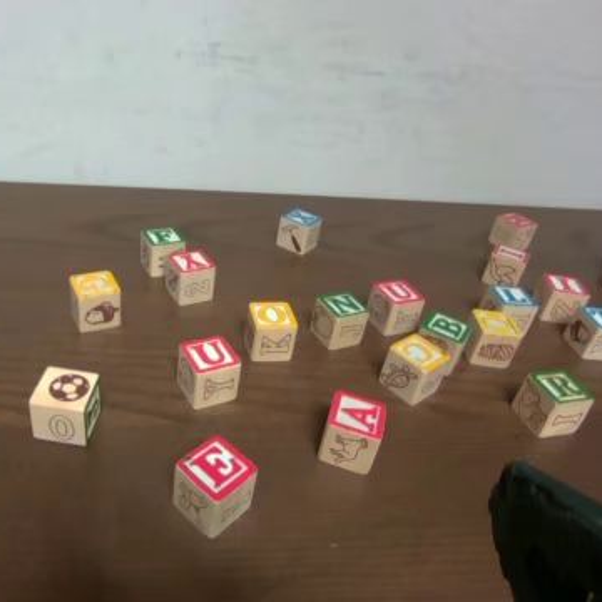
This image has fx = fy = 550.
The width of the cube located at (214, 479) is 41 mm.
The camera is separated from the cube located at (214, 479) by 258 mm.
